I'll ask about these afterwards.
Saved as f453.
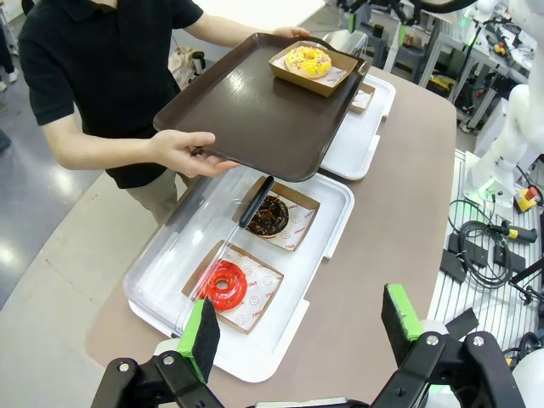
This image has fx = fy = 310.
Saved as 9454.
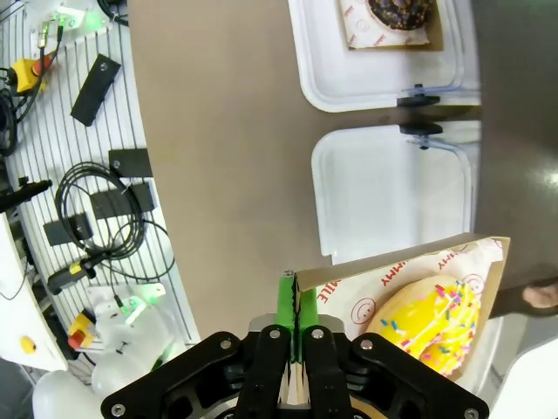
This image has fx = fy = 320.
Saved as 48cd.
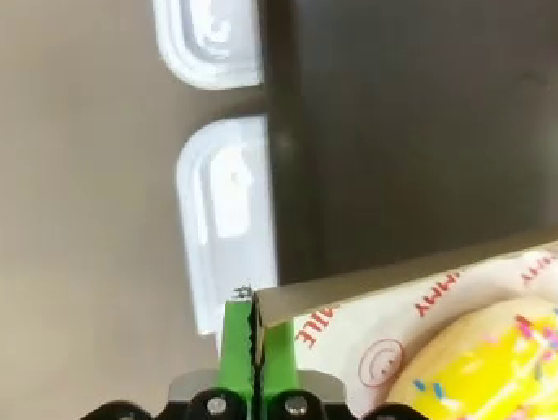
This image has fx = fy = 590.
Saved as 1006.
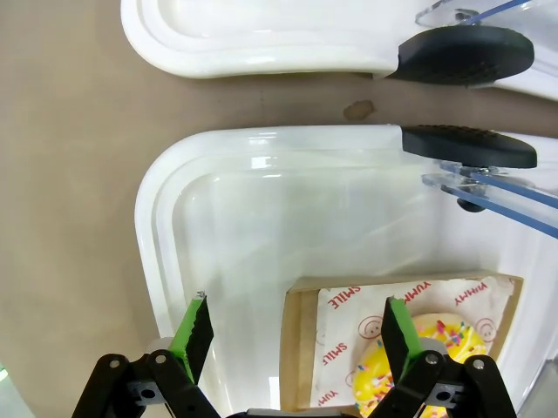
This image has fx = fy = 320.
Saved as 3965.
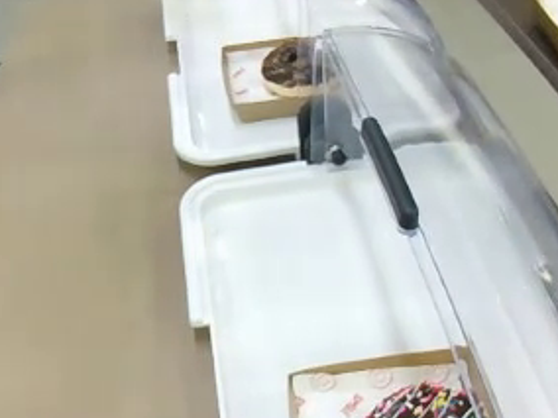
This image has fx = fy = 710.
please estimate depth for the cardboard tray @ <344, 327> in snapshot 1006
About 18.2 cm.
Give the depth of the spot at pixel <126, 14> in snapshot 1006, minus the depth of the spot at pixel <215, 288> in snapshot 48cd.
-37.8 cm.
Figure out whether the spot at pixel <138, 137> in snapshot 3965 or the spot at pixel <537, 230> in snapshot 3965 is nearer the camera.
The spot at pixel <537, 230> in snapshot 3965.
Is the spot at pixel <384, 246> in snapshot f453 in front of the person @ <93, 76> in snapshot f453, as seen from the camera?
No.
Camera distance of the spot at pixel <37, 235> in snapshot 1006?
About 17.0 cm.
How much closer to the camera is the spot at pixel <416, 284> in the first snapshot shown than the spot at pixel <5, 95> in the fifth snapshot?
24.7 cm.
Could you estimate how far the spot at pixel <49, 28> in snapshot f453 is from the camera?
About 39.1 cm.
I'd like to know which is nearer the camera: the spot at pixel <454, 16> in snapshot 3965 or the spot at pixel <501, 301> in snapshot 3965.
The spot at pixel <501, 301> in snapshot 3965.
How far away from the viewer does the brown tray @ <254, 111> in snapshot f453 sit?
About 59.5 cm.
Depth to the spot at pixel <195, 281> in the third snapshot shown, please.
About 48.2 cm.
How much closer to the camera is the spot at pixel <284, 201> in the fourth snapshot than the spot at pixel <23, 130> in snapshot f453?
177.6 cm.
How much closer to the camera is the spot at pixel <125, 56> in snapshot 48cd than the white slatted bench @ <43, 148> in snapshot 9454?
13.2 cm.
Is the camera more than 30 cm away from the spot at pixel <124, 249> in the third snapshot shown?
Yes.
